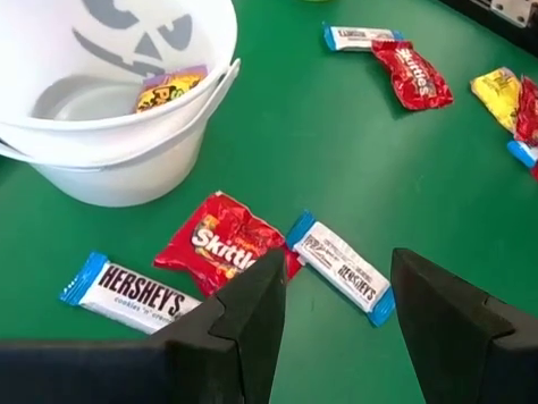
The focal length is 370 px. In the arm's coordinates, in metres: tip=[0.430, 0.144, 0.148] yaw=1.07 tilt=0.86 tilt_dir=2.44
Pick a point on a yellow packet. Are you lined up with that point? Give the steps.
Yellow packet: at (168, 89)
Going straight down, the gripper lands at: (274, 340)
Error right in the image ≈ -0.090 m
Error up in the image ≈ 0.160 m
Image right, in the arm's axes = (cos(yaw), sin(yaw)) = (cos(1.07), sin(1.07)) = (0.480, 0.877)
Image up, in the arm's axes = (-sin(yaw), cos(yaw)) = (-0.877, 0.480)
Move = error right × image right + error up × image up = -0.090 × (0.480, 0.877) + 0.160 × (-0.877, 0.480) = (-0.184, -0.002) m
Target = tip + move = (0.430, 0.144) + (-0.184, -0.002) = (0.246, 0.142) m
Distance to move = √((-0.184)² + (-0.002)²) = 0.184 m
Lined up (within 0.02 m)? 0.184 ≥ 0.02, so no
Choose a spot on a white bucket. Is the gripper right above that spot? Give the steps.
White bucket: at (93, 99)
Going straight down, the gripper lands at: (274, 340)
Error right in the image ≈ -0.149 m
Error up in the image ≈ 0.168 m
Image right, in the arm's axes = (cos(yaw), sin(yaw)) = (cos(1.07), sin(1.07)) = (0.480, 0.877)
Image up, in the arm's axes = (-sin(yaw), cos(yaw)) = (-0.877, 0.480)
Move = error right × image right + error up × image up = -0.149 × (0.480, 0.877) + 0.168 × (-0.877, 0.480) = (-0.219, -0.050) m
Target = tip + move = (0.430, 0.144) + (-0.219, -0.050) = (0.211, 0.094) m
Distance to move = √((-0.219)² + (-0.050)²) = 0.225 m
Lined up (within 0.02 m)? 0.225 ≥ 0.02, so no
